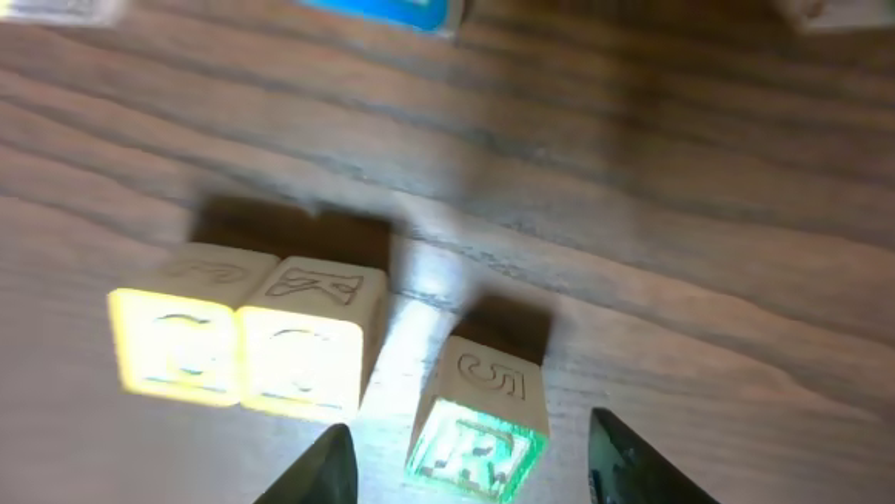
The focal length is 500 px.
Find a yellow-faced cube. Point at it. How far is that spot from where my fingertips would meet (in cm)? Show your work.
Where the fingertips would meet: pixel (455, 458), depth ≈ 9.5 cm
Yellow-faced cube: pixel (173, 309), depth ≈ 11.6 cm
Ahead = object depth − fingertip depth = 11.6 − 9.5 = 2.1 cm
Right of the fingertips ≈ -6.6 cm
Down from the fingertips ≈ -2.7 cm
Distance = √(ahead² + right² + down²) = √(2.1² + (-6.6)² + (-2.7)²) = 7.4 cm
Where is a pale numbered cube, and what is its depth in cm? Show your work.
Position in the image: (481, 433)
Opposite edges: (461, 491), (506, 355)
Span in the image = √((506 − 461)² + (491 − 355)²) = 143 px
True span ≈ 3.8 cm
Depth = focal length × true span ÷ span in the image = 500 × 3.8 ÷ 143 = 13.3 cm
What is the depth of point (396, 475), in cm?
17.3
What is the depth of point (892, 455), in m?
0.15
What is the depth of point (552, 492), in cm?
17.0
